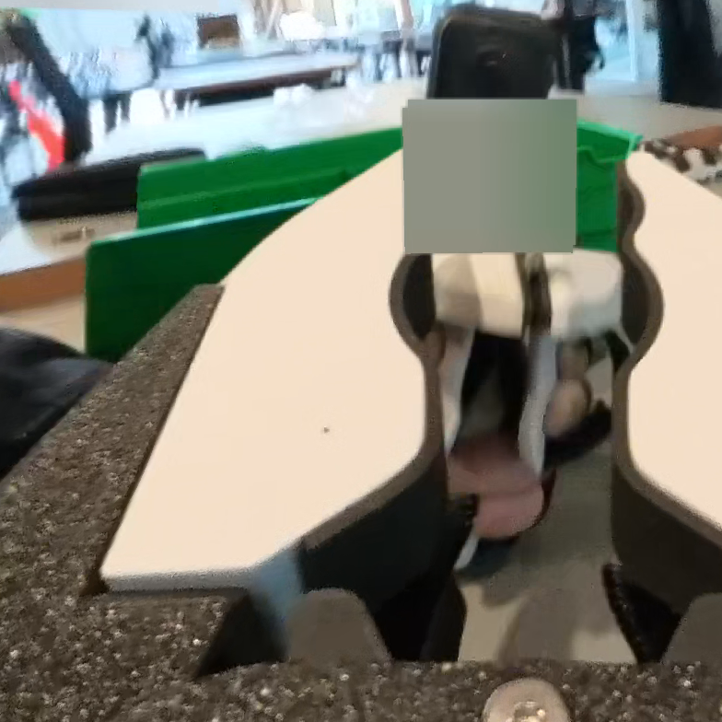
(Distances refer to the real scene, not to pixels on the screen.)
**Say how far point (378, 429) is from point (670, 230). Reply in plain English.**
It's about 50 millimetres.

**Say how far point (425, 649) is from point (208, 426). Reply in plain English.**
It's about 182 millimetres.

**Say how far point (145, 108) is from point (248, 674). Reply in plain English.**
It's about 3319 millimetres.

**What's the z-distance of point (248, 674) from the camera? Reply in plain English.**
Around 59 millimetres.

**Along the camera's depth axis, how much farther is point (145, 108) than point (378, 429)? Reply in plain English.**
3017 millimetres more distance.

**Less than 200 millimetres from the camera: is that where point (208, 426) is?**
yep

